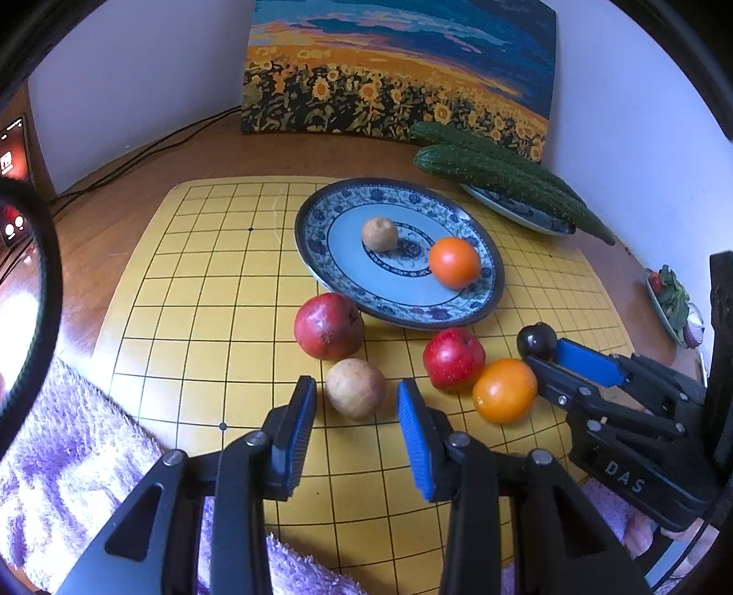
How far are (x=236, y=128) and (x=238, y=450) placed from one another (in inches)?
15.76

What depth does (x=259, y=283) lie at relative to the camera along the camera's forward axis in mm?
157

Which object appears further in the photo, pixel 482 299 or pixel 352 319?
pixel 482 299

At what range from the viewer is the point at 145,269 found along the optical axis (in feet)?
0.48

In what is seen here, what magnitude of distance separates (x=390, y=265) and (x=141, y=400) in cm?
16.5

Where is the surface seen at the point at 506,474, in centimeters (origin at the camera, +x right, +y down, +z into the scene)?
(4.0, 4.9, 6.0)

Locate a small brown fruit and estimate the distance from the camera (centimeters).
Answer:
(379, 233), 16.9 centimeters

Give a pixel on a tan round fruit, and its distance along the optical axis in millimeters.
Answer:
(355, 389), 107 millimeters

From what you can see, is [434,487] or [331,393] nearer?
[434,487]

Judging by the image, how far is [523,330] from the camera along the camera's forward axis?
0.15 meters

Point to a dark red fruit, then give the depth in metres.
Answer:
(327, 326), 0.115 metres

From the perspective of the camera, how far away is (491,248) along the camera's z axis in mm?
199

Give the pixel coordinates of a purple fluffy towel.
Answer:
(67,467)

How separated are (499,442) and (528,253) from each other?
18.6cm

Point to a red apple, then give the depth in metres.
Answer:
[452, 357], 0.121 metres

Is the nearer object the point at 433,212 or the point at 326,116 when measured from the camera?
the point at 433,212

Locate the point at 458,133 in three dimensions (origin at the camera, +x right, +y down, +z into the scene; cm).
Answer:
(11.1, -19.9, 28.5)

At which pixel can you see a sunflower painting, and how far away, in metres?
(393, 77), 0.293 metres

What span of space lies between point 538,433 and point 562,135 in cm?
55.5

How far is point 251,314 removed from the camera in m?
0.14

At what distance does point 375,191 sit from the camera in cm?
22.5

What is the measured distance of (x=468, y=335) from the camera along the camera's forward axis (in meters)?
0.13

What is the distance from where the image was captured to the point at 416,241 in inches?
7.93
